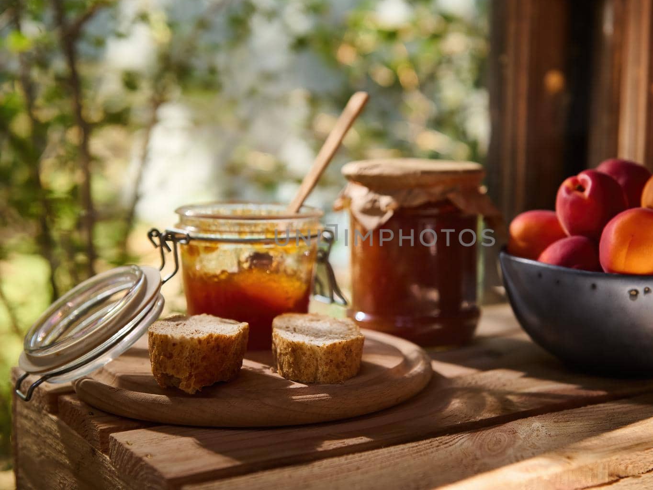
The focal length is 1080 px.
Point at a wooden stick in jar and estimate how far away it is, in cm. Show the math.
Pixel: (329, 148)
Opposite edges: (290, 212), (364, 91)
Apparent size = √((364 − 290)² + (212 − 91)²) = 142 px
Actual size ≈ 10.5 cm
Distance = focal length × actual size / apparent size = 1080 × 10.5 / 142 = 79.9 cm
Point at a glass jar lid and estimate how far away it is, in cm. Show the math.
Pixel: (91, 325)
Opposite edges: (16, 382), (160, 276)
Apparent size = √((160 − 16)² + (382 − 276)²) = 179 px
Actual size ≈ 11.1 cm
Distance = focal length × actual size / apparent size = 1080 × 11.1 / 179 = 67.0 cm
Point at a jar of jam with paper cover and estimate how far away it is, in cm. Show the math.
Pixel: (417, 247)
Opposite edges: (408, 160), (424, 345)
Apparent size = √((424 − 408)² + (345 − 160)²) = 186 px
Actual size ≈ 13.9 cm
Distance = focal length × actual size / apparent size = 1080 × 13.9 / 186 = 80.7 cm
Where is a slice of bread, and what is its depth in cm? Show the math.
Pixel: (196, 350)
Opposite edges: (149, 358), (247, 344)
Apparent size = √((247 − 149)² + (358 − 344)²) = 99 px
Actual size ≈ 6.0 cm
Distance = focal length × actual size / apparent size = 1080 × 6.0 / 99 = 65.5 cm
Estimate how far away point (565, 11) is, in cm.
101.9
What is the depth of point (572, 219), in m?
0.744
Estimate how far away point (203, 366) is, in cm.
65.8
